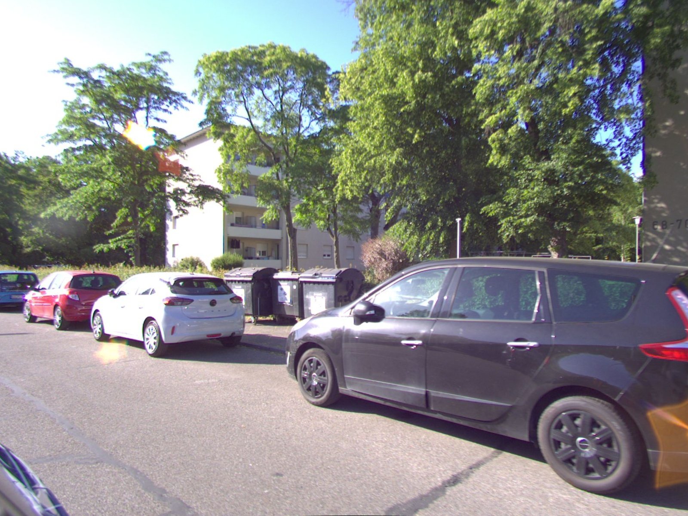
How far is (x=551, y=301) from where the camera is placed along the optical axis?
3144 millimetres

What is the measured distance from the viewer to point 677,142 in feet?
46.9

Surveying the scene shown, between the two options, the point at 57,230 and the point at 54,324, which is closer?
the point at 54,324

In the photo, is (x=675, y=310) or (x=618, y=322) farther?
(x=618, y=322)

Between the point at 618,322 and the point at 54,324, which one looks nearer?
the point at 618,322

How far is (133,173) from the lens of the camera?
24914mm

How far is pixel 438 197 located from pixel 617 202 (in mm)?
5030

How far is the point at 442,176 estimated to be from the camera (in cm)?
1431

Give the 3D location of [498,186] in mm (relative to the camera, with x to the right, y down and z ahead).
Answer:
(5301, -2370, 14545)

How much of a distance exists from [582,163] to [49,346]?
506 inches

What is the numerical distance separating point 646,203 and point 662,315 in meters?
15.1

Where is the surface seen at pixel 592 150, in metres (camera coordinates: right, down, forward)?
(6.40, -2.69, 10.82)

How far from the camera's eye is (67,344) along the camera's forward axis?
29.2 feet

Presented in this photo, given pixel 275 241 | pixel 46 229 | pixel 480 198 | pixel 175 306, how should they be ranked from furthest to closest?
1. pixel 46 229
2. pixel 275 241
3. pixel 480 198
4. pixel 175 306

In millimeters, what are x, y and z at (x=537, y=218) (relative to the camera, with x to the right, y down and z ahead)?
(5169, -1034, 11295)

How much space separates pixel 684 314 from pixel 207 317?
685cm

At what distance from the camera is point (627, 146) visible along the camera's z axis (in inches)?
423

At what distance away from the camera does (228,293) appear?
8206 mm

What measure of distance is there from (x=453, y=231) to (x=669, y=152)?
26.7ft

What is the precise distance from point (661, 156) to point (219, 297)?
15.5m

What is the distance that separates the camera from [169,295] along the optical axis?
755cm

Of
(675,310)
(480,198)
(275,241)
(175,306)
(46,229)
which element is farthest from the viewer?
(46,229)

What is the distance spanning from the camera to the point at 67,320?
35.3 ft
